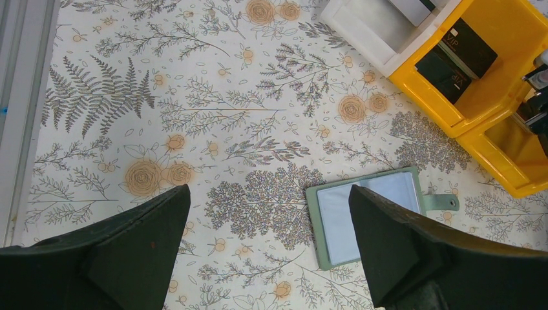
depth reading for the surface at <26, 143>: 323 millimeters
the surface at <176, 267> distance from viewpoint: 319 millimeters
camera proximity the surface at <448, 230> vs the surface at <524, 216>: the surface at <448, 230>
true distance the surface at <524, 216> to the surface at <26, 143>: 667 millimeters
